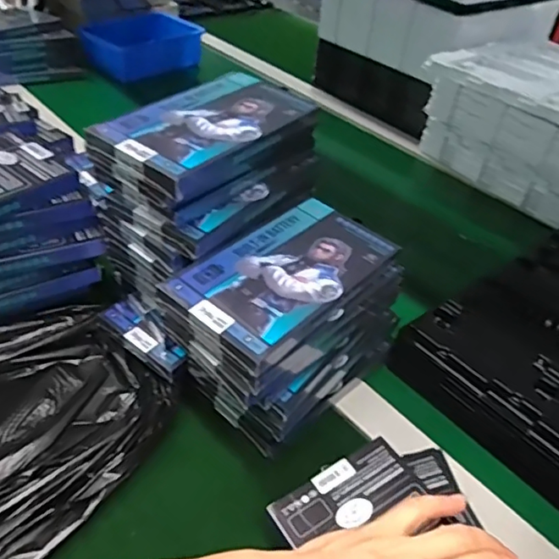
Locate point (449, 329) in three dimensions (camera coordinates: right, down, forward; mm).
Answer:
(155, 46, 505)

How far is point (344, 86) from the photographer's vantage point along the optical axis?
3.337 ft

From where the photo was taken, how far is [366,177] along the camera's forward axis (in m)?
0.921

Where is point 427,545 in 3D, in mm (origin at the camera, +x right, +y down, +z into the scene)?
(82, 147, 307)

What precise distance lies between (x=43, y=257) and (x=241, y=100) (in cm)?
20.8

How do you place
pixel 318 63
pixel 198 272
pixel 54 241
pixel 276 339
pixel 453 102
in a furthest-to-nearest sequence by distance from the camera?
pixel 318 63, pixel 453 102, pixel 54 241, pixel 198 272, pixel 276 339

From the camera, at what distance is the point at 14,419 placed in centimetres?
43.6

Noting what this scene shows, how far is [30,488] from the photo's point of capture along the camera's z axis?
38.6 cm

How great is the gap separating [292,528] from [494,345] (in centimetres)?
25.3

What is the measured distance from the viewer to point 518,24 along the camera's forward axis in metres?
0.876

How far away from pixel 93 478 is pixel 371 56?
807 millimetres

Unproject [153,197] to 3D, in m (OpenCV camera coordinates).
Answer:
(-0.089, -0.058, 0.394)

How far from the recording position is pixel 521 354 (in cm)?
48.7

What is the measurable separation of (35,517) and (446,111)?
713 mm

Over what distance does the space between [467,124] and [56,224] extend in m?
0.586

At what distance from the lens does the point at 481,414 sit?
1.499 ft

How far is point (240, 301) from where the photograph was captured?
37.3 cm

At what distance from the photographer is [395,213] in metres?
0.920

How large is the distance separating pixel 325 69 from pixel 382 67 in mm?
116

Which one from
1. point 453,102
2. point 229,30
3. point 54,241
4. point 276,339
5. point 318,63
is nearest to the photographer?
point 276,339

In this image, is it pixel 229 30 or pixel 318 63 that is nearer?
pixel 318 63

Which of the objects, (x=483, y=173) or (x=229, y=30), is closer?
(x=483, y=173)

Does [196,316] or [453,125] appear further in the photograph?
[453,125]
